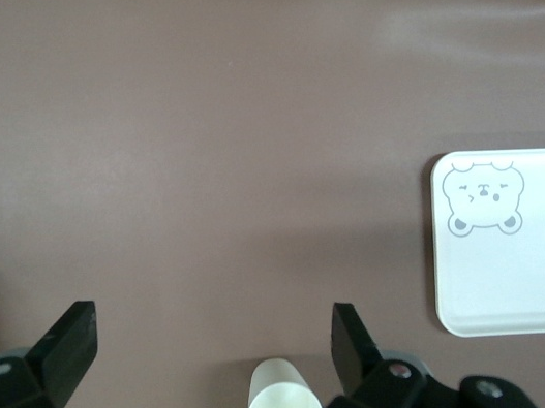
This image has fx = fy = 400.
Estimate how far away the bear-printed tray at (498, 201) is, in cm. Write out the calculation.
Physical size ≈ 22.2 cm
Edges: (498, 151), (504, 334)
Size in the image = sqrt((504 - 498)^2 + (334 - 151)^2) = 183 px
Depth = focal length * physical size / size in the image = 400 * 22.2 / 183 = 48.5 cm
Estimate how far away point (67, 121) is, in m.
0.479
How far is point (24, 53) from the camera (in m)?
0.479
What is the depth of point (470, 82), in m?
0.494
